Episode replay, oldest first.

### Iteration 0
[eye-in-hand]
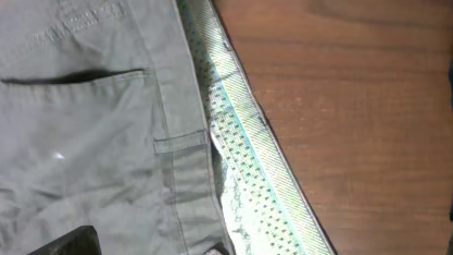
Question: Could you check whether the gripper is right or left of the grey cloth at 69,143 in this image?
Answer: Right

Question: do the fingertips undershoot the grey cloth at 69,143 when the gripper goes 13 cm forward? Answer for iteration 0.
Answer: Yes


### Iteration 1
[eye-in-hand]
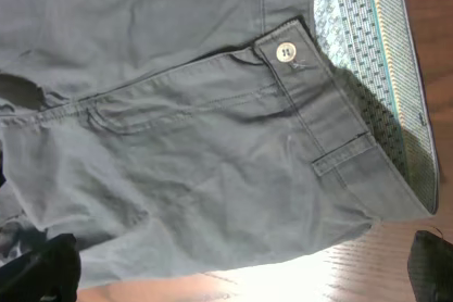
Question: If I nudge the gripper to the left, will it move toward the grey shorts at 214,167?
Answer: Yes

